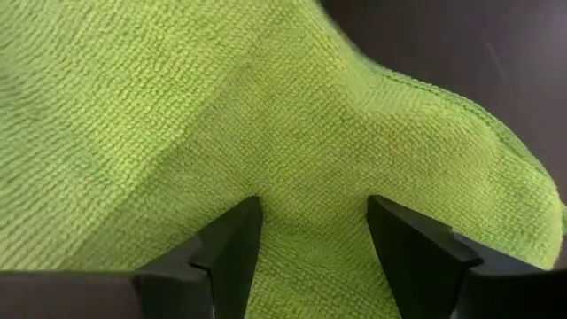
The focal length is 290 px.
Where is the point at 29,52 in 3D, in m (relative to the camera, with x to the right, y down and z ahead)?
(-0.089, -0.038, 0.099)

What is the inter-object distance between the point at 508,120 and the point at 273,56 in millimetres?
107

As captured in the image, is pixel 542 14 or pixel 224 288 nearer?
pixel 224 288

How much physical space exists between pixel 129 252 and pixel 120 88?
0.060 m

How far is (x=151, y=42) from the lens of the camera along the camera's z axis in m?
0.105

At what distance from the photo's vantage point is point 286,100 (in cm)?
10.8

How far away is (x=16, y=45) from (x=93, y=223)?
68 millimetres

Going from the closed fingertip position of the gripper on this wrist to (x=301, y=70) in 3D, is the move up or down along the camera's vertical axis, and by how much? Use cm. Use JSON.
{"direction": "up", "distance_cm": 5.3}

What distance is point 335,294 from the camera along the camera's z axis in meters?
0.099

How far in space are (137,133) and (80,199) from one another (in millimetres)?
30

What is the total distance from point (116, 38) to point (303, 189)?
0.289ft

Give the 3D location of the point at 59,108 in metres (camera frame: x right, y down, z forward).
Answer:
(-0.079, -0.019, 0.100)

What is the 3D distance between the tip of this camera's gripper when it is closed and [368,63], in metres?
0.062

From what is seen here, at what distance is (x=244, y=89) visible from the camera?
0.110m

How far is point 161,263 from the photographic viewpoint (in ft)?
0.198

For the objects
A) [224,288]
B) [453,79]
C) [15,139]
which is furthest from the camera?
[453,79]

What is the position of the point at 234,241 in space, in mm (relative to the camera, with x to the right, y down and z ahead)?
(-13, 20, 74)

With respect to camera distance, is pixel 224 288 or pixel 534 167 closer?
pixel 224 288

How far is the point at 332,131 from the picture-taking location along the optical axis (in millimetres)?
106

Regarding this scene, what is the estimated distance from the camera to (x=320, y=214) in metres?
0.107

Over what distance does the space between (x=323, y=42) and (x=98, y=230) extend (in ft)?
0.347

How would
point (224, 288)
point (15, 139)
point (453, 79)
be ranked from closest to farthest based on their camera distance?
point (224, 288) → point (15, 139) → point (453, 79)

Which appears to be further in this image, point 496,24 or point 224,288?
point 496,24

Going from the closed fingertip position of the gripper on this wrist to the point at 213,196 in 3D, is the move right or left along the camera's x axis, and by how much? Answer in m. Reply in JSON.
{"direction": "left", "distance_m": 0.038}

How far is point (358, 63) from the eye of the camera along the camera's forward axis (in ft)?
0.364

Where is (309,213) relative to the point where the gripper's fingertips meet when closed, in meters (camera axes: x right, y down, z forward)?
(-0.001, 0.000, -0.003)

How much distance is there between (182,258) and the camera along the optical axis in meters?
0.062
